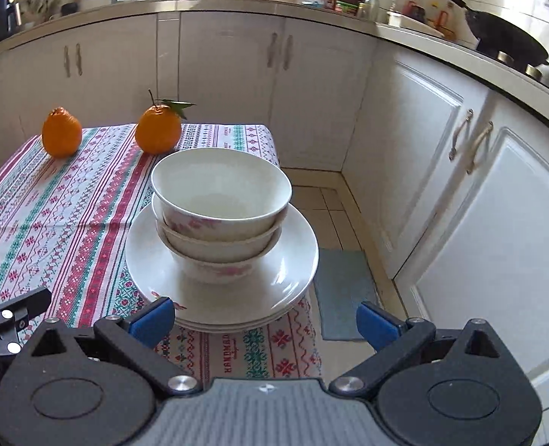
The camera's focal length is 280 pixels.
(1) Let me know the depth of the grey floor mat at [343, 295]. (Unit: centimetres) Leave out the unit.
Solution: 94.0
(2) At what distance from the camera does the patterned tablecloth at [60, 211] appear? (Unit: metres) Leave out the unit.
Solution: 0.308
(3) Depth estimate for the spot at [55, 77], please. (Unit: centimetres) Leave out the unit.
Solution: 79.9
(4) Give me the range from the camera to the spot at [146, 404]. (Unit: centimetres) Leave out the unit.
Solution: 4.2
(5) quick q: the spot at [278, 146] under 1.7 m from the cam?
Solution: Yes.
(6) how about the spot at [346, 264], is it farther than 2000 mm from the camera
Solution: No.
